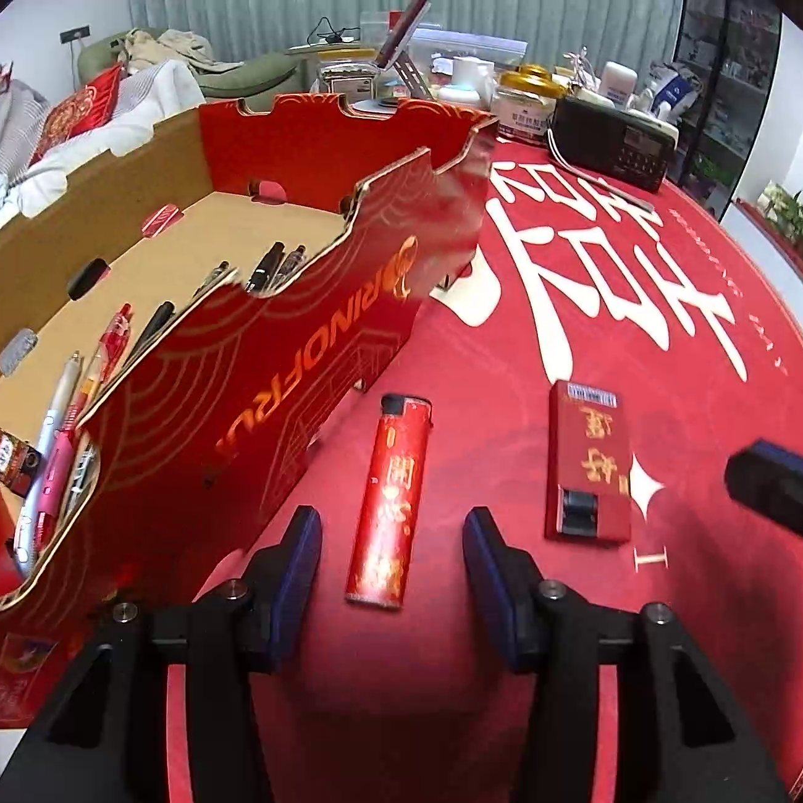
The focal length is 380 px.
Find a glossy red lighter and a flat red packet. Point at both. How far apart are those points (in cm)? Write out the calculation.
Glossy red lighter: pixel (391, 501), depth ≈ 12.1 cm
Flat red packet: pixel (588, 461), depth ≈ 12.9 cm
Gap in the image plane ≈ 7.5 cm
Depth gap = 12.9 - 12.1 = 0.8 cm
Straight-line distance = √(gap in the image plane² + depth gap²) = √(7.5² + 0.8²) = 7.5 cm
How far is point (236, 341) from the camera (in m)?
0.072
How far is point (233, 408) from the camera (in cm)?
8.2
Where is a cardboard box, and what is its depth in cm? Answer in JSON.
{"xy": [277, 408], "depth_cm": 9.9}
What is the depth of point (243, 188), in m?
0.248
